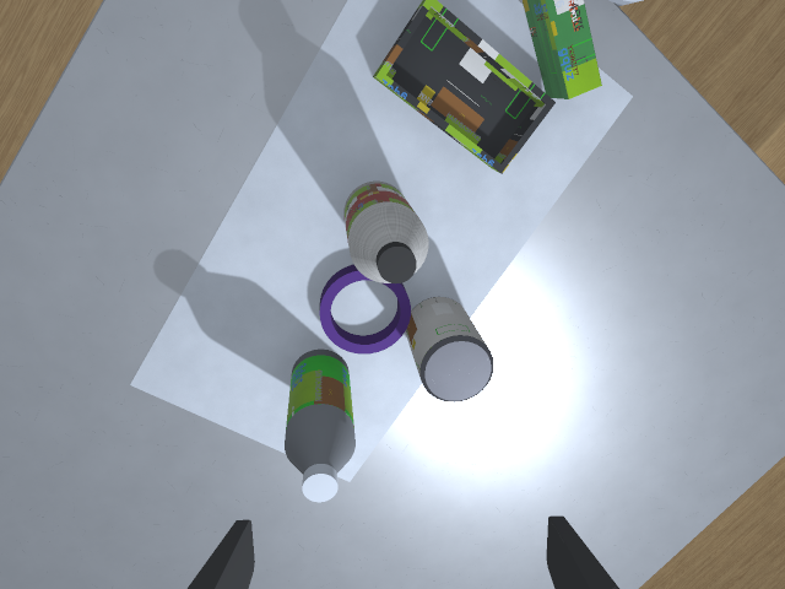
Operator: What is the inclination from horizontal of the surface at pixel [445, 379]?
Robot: 0°
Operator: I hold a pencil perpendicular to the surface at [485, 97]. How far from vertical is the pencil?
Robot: 0°
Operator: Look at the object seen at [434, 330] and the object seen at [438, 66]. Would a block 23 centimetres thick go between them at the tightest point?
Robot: No
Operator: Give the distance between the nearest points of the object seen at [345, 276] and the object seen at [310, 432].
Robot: 2 centimetres
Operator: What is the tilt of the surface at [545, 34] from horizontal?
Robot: 90°
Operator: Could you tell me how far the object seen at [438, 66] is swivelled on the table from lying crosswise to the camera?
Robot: 36°
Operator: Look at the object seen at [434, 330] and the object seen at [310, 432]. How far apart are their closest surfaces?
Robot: 8 centimetres
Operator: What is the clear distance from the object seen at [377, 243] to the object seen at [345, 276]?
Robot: 2 centimetres
